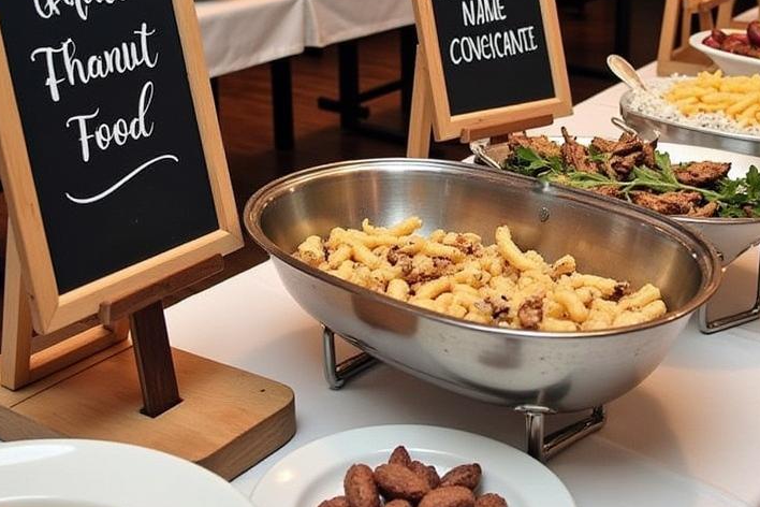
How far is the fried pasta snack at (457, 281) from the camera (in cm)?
102.2
